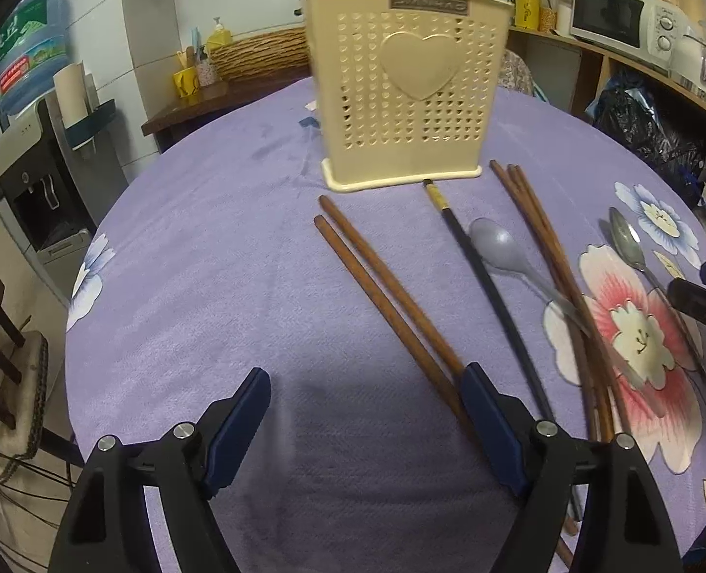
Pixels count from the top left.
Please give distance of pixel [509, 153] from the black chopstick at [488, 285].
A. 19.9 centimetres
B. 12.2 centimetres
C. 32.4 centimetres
A.

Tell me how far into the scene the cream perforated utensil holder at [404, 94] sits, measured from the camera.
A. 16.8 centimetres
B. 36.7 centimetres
A.

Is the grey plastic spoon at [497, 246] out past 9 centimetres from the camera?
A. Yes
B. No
A.

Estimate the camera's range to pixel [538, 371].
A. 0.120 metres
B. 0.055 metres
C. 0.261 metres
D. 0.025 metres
A.

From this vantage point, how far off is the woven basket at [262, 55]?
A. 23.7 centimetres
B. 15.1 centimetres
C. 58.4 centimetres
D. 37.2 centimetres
C.

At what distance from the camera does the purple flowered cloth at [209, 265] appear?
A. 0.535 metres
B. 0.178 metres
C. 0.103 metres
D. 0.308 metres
B.

